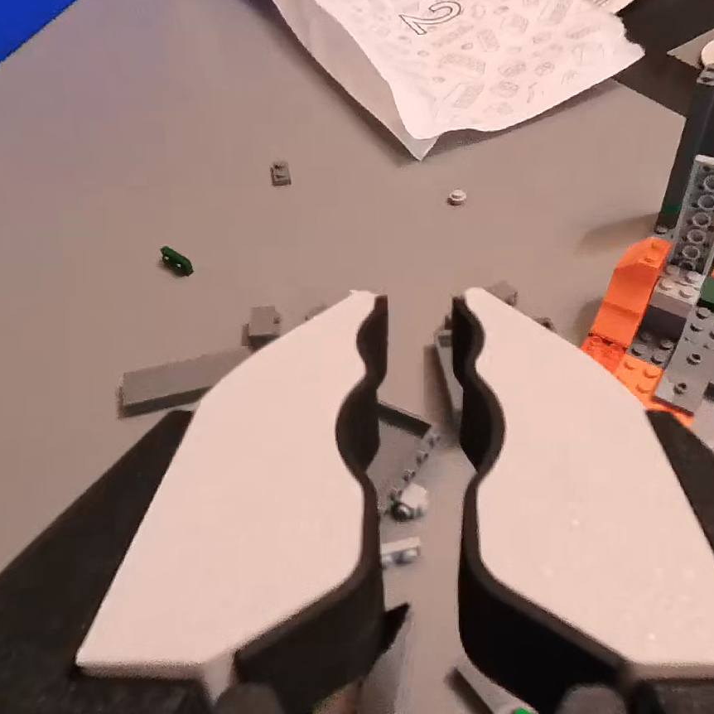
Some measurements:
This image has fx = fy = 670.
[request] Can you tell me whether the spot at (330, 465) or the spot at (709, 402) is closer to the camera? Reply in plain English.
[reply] The spot at (330, 465) is closest.
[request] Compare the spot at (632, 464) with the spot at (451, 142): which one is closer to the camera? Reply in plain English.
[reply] The spot at (632, 464), by the look of it.
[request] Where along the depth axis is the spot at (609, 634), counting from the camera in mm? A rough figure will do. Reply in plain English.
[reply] It's roughly 64 millimeters from the lens.
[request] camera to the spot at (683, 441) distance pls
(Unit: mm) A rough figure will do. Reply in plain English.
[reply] It's 86 millimeters away.
